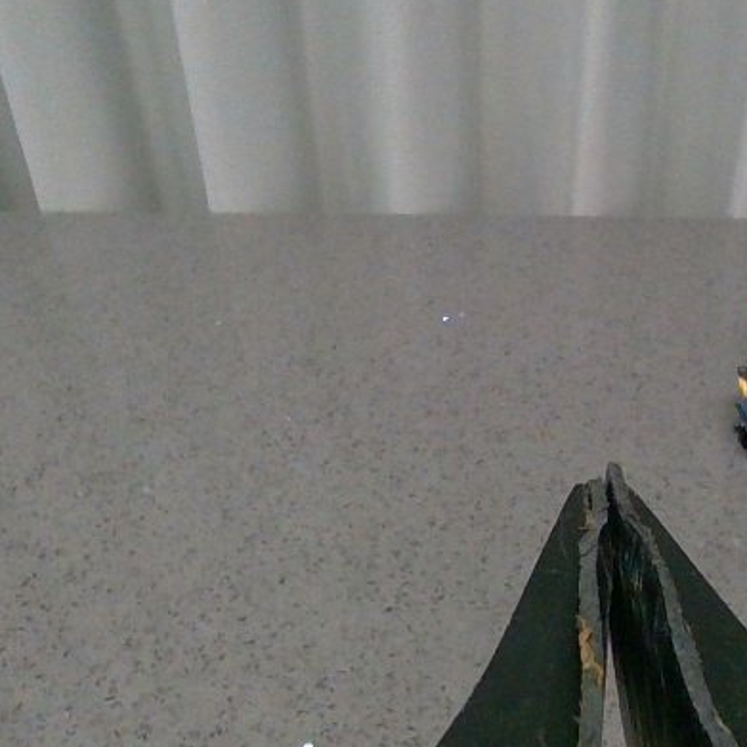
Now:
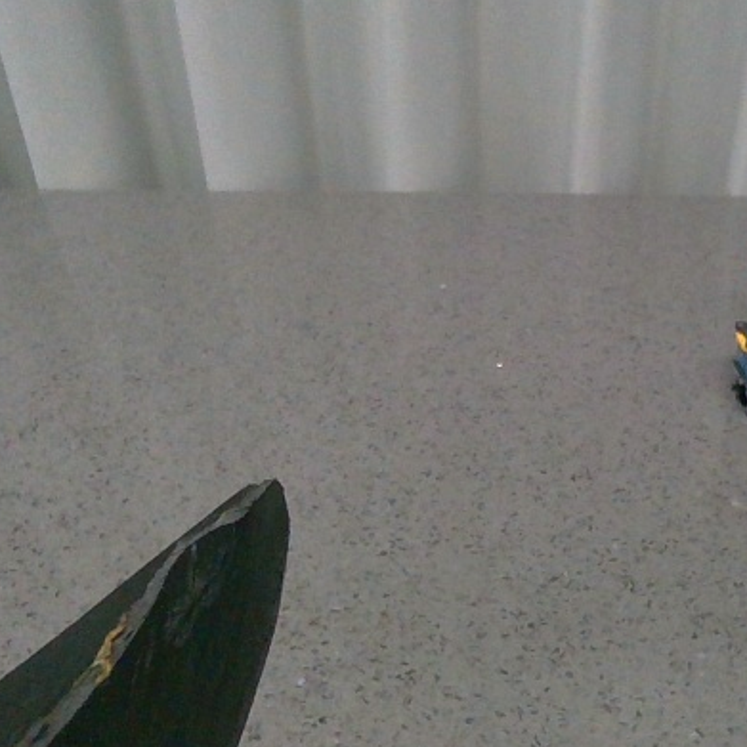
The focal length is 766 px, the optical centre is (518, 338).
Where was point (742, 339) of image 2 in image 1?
[744, 384]
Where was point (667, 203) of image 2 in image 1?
[669, 225]
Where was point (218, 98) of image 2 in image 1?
[220, 121]
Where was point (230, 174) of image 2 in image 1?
[231, 195]
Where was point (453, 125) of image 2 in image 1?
[455, 147]
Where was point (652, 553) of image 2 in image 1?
hidden
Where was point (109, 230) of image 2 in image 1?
[112, 255]
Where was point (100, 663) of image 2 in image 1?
on the gripper
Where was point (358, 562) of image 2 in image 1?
[364, 620]
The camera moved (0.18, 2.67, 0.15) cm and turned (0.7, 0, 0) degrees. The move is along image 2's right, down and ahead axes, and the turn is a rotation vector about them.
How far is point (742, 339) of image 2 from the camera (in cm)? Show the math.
In image 1: (744, 384)
Lens distortion: small
Corrected for the turn = (744, 384) rotated by (-0.7, 0, 0) degrees = (744, 393)
Shift in y = 393 - 339 = 54 px
Pixels from centre = 393 - 338 = 55 px
Depth = (focal length * move down - pixels from centre * move ahead) / shift = (766 * 2.67 - 55 * 0.15) / 54 = (2045.22 - 8.25) / 54 = 2036.97 / 54 = 37.7 cm
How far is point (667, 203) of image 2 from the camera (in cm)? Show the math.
In image 1: (669, 225)
Lens distortion: small
Corrected for the turn = (669, 225) rotated by (-0.7, 0, 0) degrees = (669, 235)
Shift in y = 235 - 203 = 32 px
Pixels from centre = 235 - 338 = -103 px
Depth = (focal length * move down - pixels from centre * move ahead) / shift = (766 * 2.67 - (-103) * 0.15) / 32 = (2045.22 - (-15.45)) / 32 = 2060.67 / 32 = 64.4 cm
